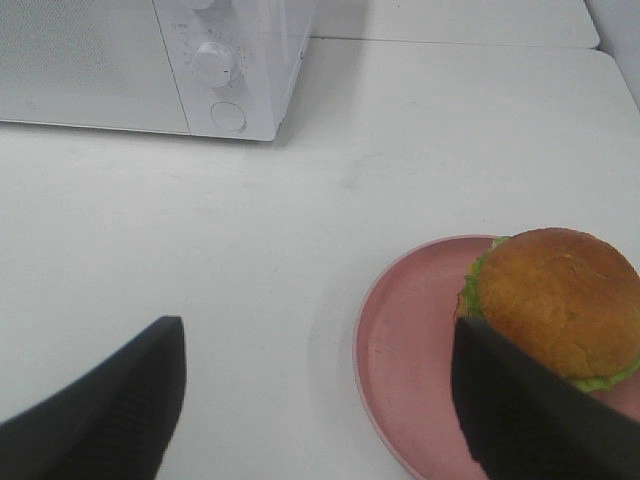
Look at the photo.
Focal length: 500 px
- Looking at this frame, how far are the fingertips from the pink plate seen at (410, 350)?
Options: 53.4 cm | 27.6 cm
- 27.6 cm
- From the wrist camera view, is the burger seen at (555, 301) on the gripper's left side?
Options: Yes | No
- No
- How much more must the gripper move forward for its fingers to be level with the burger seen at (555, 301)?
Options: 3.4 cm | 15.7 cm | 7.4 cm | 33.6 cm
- 15.7 cm
